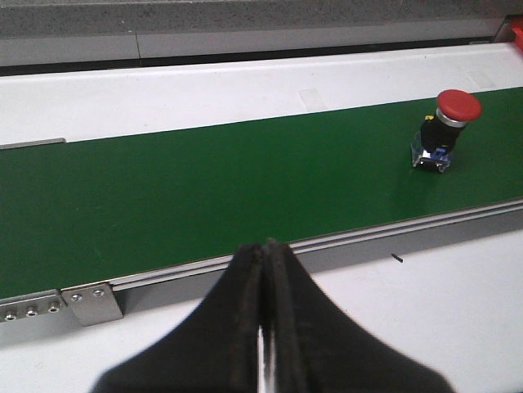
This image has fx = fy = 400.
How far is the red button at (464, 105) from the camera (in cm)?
33.3
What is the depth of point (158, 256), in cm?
31.3
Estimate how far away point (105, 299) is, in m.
0.312
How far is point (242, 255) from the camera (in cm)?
10.5
